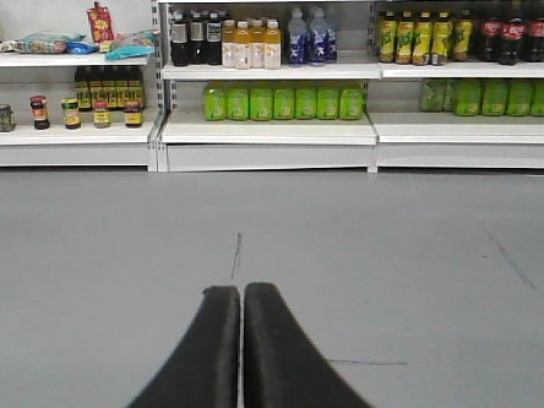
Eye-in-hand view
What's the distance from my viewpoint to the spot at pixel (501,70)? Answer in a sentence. Relative to the camera, the spot at pixel (501,70) sits at a depth of 246 centimetres.
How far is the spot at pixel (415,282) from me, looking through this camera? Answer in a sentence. The spot at pixel (415,282) lies at roughly 183 centimetres from the camera.
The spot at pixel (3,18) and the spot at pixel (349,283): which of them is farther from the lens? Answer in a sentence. Of the spot at pixel (3,18) and the spot at pixel (349,283), the one with the larger depth is the spot at pixel (3,18).
